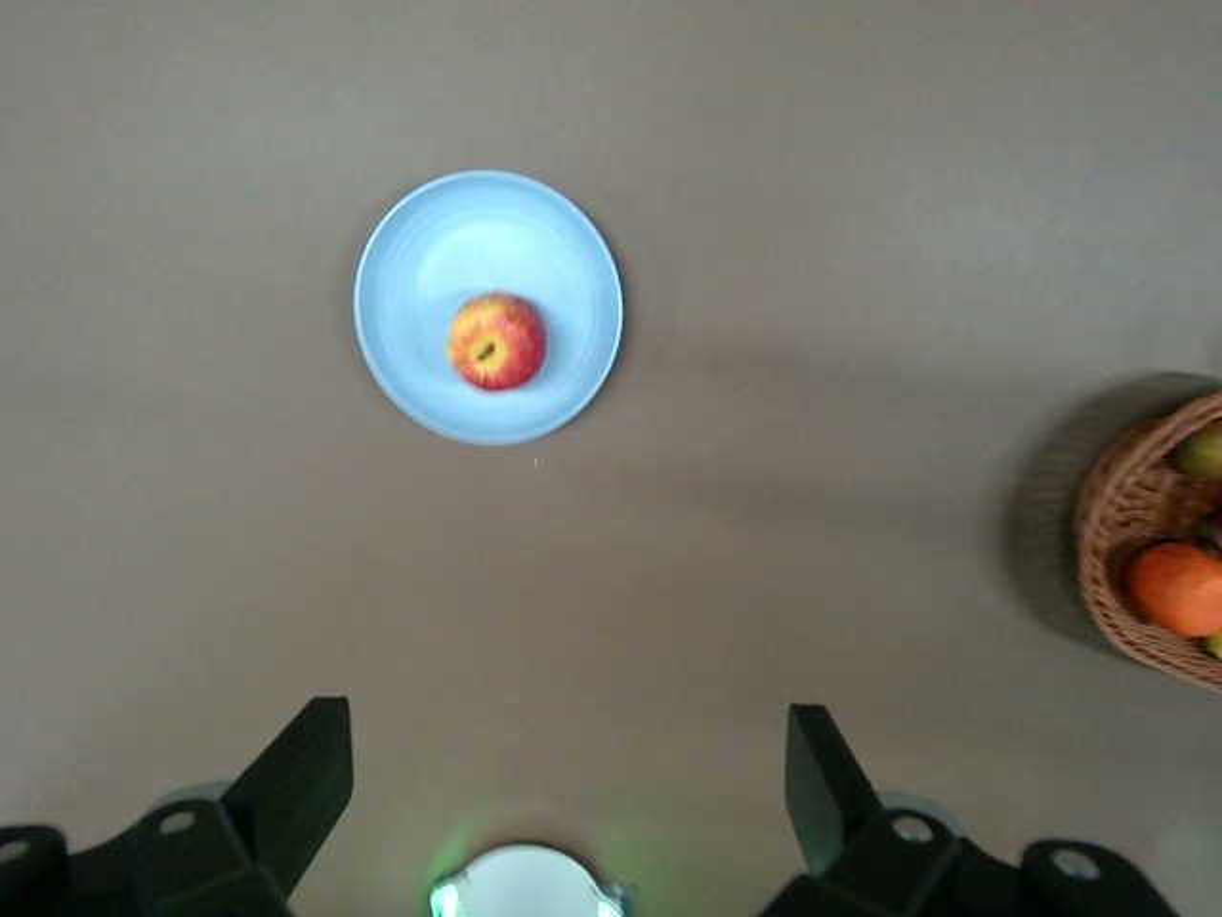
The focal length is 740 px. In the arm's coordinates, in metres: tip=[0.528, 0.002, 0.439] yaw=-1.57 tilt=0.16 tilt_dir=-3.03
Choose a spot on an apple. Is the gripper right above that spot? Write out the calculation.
Apple: at (499, 335)
Where the gripper would land: (593, 406)
Offset right in the image ≈ -0.063 m
Offset up in the image ≈ 0.063 m
Image right, in the arm's axes = (cos(yaw), sin(yaw)) = (cos(-1.57), sin(-1.57)) = (0.001, -1.000)
Image up, in the arm's axes = (-sin(yaw), cos(yaw)) = (1.000, 0.001)
Move = offset right × image right + offset up × image up = -0.063 × (0.001, -1.000) + 0.063 × (1.000, 0.001) = (0.063, 0.063) m
Goal = tip + move = (0.528, 0.002) + (0.063, 0.063) = (0.591, 0.065) m
Length of the move = √(0.063² + 0.063²) = 0.089 m
Lined up (within 0.02 m)? 0.089 ≥ 0.02, so no
